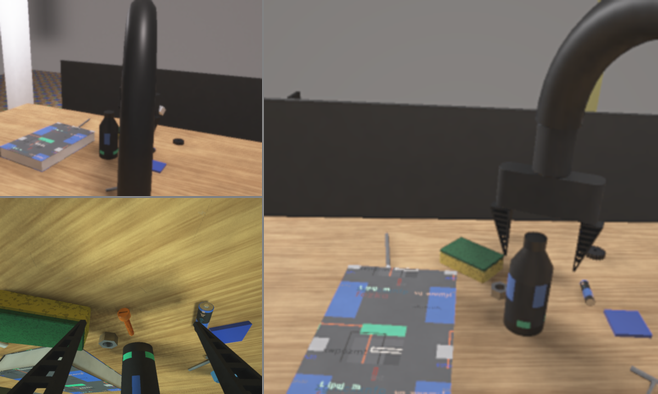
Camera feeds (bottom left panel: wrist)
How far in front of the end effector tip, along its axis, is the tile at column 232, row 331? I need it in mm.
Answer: around 24 millimetres
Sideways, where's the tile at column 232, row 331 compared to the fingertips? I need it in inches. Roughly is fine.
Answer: right by 6 inches
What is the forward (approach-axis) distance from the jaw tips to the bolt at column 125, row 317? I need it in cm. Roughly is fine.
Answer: around 1 centimetre
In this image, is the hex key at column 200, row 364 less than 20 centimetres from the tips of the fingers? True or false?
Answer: false
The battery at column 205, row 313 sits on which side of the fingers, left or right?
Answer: right
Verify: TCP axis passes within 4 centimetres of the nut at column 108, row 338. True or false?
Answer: false
